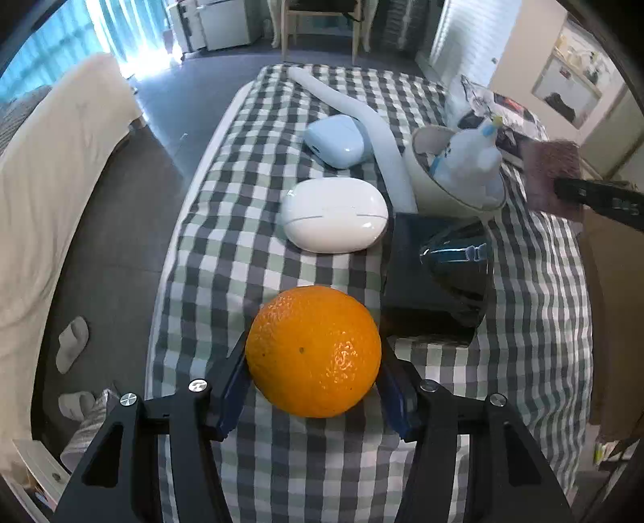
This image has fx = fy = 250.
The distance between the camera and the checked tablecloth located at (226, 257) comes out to 0.134 m.
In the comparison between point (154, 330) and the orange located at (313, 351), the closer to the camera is the orange located at (313, 351).
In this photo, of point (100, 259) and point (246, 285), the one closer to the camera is point (246, 285).
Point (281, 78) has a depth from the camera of 0.207 m.
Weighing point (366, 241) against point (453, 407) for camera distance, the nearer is point (453, 407).
